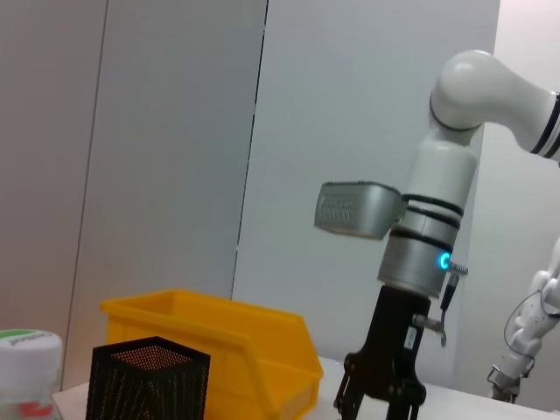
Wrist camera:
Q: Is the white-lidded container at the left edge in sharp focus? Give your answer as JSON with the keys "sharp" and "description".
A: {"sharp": false, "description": "The container at the left edge looks blurry."}
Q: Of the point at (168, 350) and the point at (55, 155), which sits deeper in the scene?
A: The point at (55, 155)
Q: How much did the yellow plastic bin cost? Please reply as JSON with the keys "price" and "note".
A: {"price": null, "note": "The photo can't show what the bin cost, so I can't tell."}
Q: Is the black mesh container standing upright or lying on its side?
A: Standing upright
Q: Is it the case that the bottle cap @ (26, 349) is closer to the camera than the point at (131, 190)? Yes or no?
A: Yes
